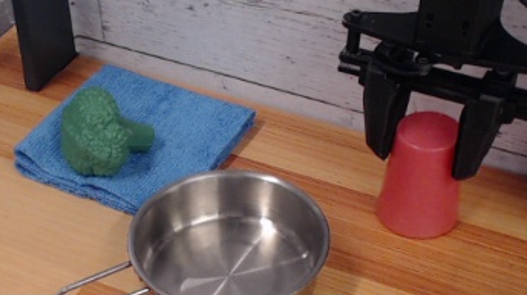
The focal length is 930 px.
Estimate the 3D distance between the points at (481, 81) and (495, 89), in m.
0.013
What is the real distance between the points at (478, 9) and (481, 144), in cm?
6.6
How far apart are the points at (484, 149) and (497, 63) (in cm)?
4.3
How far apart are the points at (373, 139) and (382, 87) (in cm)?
3.2
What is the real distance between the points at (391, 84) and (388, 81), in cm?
0.2
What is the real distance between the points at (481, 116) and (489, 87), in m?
0.013
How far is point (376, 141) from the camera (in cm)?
46.5
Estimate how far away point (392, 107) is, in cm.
45.3
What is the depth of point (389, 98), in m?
0.444
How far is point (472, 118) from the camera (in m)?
0.430
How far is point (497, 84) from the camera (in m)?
0.423
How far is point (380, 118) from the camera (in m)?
0.454
